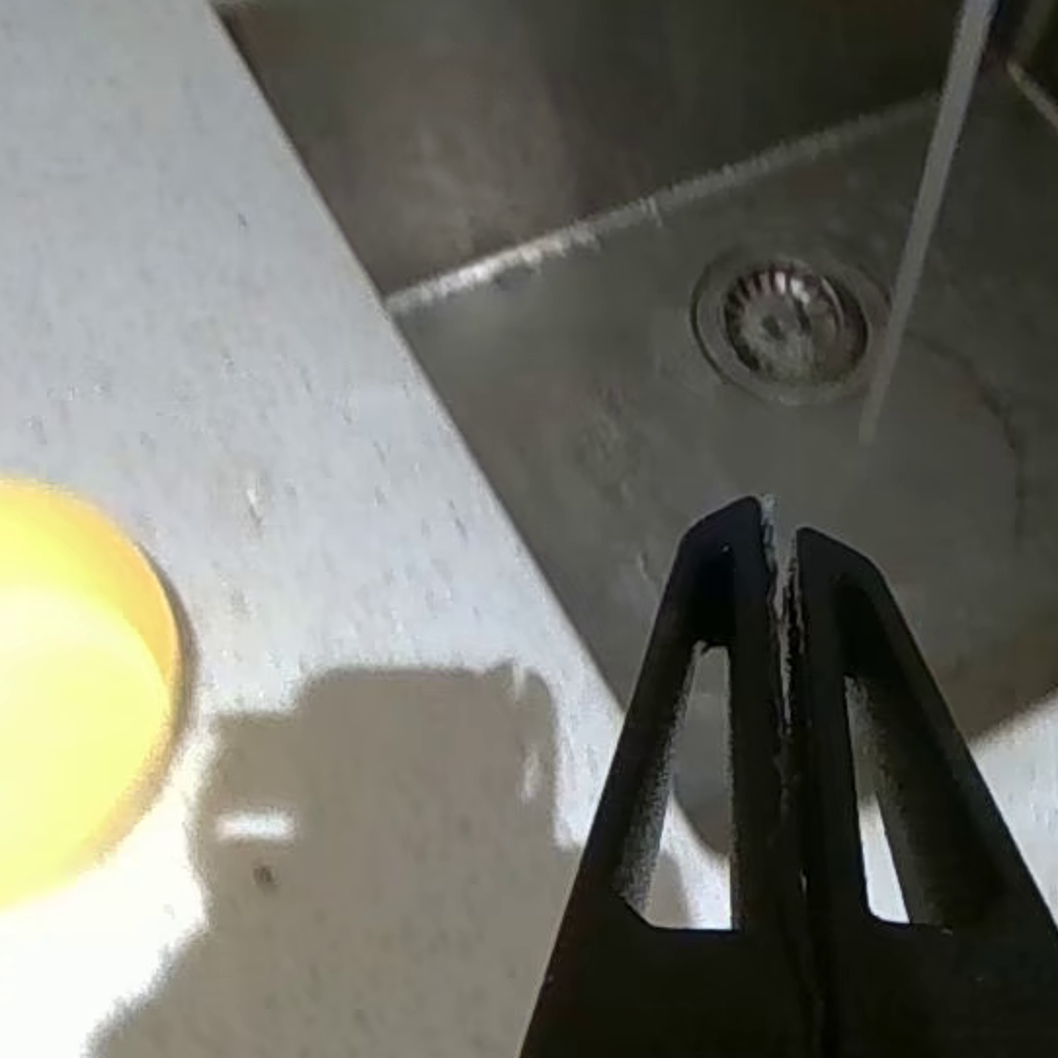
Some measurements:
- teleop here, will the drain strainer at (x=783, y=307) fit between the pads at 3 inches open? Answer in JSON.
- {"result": false}
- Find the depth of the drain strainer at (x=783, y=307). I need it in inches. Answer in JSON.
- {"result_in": 29}
